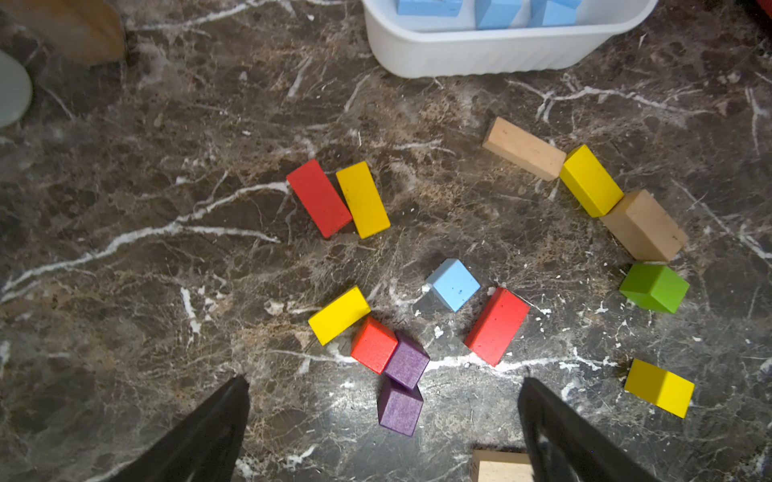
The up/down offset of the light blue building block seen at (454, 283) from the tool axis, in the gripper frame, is 0.043 m down.
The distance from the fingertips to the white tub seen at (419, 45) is 0.220 m.
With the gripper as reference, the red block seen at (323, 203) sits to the left.
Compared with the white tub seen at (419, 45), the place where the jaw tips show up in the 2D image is lower.
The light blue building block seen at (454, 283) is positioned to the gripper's right.
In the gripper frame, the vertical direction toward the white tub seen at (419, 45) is up.
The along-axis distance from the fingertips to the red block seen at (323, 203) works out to 0.159 m.
